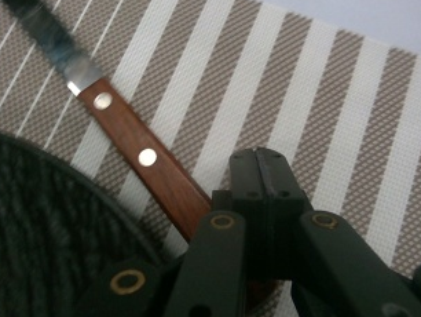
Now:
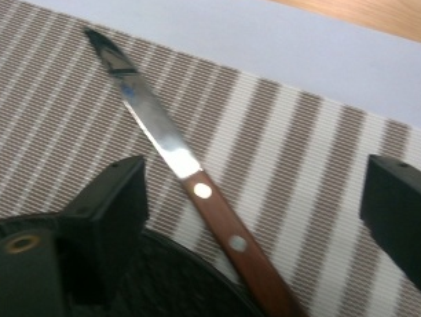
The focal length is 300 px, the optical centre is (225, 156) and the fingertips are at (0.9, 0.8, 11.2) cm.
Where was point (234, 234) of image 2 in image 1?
[143, 148]
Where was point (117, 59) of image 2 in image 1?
out of view
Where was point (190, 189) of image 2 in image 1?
[89, 101]
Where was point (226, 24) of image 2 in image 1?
out of view
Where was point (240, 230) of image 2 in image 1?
[150, 142]
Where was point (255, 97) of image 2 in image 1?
[181, 0]
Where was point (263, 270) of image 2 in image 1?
[176, 183]
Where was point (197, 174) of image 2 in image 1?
[96, 83]
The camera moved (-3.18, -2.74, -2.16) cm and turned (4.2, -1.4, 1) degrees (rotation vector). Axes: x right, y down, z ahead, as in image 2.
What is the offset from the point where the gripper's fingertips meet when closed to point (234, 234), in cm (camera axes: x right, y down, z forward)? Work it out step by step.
Match in image 1: (143, 148)
Lens distortion: small
Without the rotation = (143, 148) rotated by (-4.2, 1.4, -1) degrees = (151, 171)
Parallax in x = 151 − 234 = -83 px
Pixels from centre = 151 − 225 = -74 px
Depth = (focal length × move right − pixels from centre × move ahead) / parallax = (300 × (-3.18) − (-74) × (-2.16)) / (-83) = (-954 − 159.84) / (-83) = -1113.84 / (-83) = 13.4 cm
Right of the camera = (x − centre x) × depth / focal length = (234 − 225) × 13.4 / 300 = 0.4 cm
Down from the camera = (y − centre y) × depth / focal length = (234 − 156) × 13.4 / 300 = 3.5 cm
From the fingertips = (right, down, depth) − fingertips = (0.4, 3.5, 13.4) − (0.9, 0.8, 11.2) = (-0.5, 2.7, 2.2) cm
Between the fingers? no
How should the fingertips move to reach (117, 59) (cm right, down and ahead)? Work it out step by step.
Match in image 1: out of view, so can't triangulate
Depth by eye ≈ 16.3 cm
Right of the camera = (x − centre x) × depth / focal length = (117 − 225) × 16.3 / 300 = -5.9 cm
Down from the camera = (y − centre y) × depth / focal length = (59 − 156) × 16.3 / 300 = -5.3 cm
From the fingertips = (right, down, depth) − fingertips = (-5.9, -5.3, 16.3) − (0.9, 0.8, 11.2) = (-6.8, -6.1, 5.1) cm
Between the fingers? no
